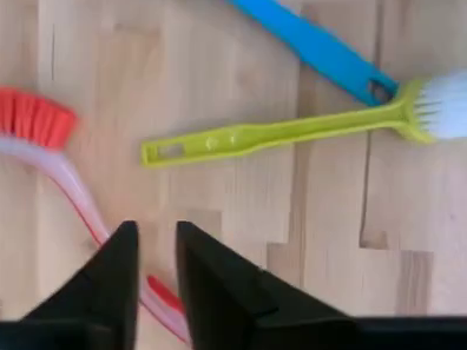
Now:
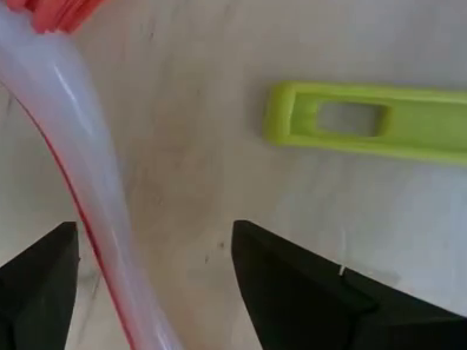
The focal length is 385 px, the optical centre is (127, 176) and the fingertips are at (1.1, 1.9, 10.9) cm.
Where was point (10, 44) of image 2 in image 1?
[42, 158]
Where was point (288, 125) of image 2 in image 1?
[146, 160]
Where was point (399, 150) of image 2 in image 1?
[192, 158]
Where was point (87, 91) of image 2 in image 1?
[75, 167]
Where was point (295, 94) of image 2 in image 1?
[146, 148]
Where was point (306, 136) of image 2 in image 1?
[154, 162]
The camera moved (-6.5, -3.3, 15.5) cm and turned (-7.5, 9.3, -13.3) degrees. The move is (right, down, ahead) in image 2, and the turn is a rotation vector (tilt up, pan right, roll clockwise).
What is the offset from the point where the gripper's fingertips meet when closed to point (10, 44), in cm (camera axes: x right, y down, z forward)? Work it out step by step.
Same point in image 1: (42, 158)
Lens distortion: small, but the parallax is too slight for a reliable depth
Depth by eye ~ 9.5 cm
Right of the camera = (x - centre x) * depth / focal length = (10 - 127) * 9.5 / 385 = -2.9 cm
Down from the camera = (y - centre y) * depth / focal length = (44 - 176) * 9.5 / 385 = -3.3 cm
Offset = (right, down, depth) - fingertips = (-2.9, -3.3, 9.5) - (1.1, 1.9, 10.9) = (-4.0, -5.2, -1.4) cm
Between the fingers? no
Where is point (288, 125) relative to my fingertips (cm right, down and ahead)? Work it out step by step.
Same point in image 1: (146, 160)
Lens distortion: small
Without the rotation = (146, 160) rotated by (7.5, -9.3, 13.3) degrees = (93, 107)
Parallax in x = 93 - 288 = -195 px
Pixels from centre = 93 - 127 = -34 px
Depth = (focal length * move right - pixels from centre * move ahead) / parallax = (385 * (-6.5) - (-34) * 15.5) / (-195) = (-2502.5 - (-527)) / (-195) = -1975.5 / (-195) = 10.1 cm
Right of the camera = (x - centre x) * depth / focal length = (288 - 127) * 10.1 / 385 = 4.2 cm
Down from the camera = (y - centre y) * depth / focal length = (125 - 176) * 10.1 / 385 = -1.3 cm
Offset = (right, down, depth) - fingertips = (4.2, -1.3, 10.1) - (1.1, 1.9, 10.9) = (3.1, -3.2, -0.8) cm
Between the fingers? no
